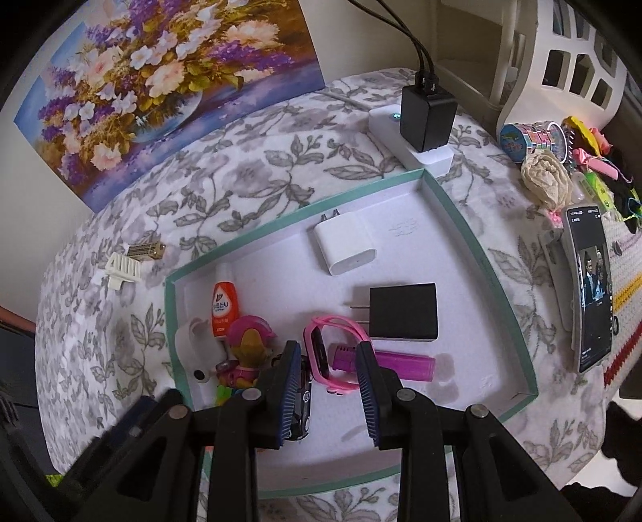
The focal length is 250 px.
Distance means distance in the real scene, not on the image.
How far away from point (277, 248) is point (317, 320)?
9.2 centimetres

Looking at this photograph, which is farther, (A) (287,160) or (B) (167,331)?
(A) (287,160)

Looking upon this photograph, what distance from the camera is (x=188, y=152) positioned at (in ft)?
1.121

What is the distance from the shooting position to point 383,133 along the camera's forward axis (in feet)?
0.814

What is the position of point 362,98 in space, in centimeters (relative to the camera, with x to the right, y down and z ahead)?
(5.7, -28.7, 30.2)

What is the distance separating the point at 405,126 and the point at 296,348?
9.14 inches

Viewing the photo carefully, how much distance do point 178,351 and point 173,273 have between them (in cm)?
9.0

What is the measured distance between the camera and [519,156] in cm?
20.8

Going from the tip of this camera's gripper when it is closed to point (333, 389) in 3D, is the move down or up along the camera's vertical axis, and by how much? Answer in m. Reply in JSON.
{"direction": "down", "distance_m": 0.042}

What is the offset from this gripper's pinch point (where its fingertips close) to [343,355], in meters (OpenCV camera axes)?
(0.013, 0.019, 0.054)

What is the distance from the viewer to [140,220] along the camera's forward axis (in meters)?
0.293

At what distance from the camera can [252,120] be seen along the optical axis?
1.083ft

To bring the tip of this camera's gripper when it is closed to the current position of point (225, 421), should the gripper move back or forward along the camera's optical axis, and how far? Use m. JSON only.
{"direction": "back", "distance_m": 0.067}

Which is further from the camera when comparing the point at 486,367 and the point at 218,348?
the point at 218,348

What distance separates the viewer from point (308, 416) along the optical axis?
17.9 cm

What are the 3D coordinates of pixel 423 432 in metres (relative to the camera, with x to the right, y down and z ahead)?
(0.028, 0.043, 0.057)

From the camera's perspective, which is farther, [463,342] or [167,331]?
[167,331]

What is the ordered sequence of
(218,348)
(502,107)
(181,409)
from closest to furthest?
(181,409) → (218,348) → (502,107)

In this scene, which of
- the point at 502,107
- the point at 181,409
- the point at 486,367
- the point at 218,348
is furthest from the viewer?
the point at 502,107

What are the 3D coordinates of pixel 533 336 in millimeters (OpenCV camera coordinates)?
(191, 49, 163)

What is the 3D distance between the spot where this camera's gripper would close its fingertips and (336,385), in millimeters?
57

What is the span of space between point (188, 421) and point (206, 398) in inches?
6.84

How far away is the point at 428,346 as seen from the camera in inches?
7.17

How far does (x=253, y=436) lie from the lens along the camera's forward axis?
0.213 feet

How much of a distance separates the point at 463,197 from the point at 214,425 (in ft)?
0.904

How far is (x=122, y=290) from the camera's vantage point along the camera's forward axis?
0.275 m

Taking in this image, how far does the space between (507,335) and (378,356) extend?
0.369 ft
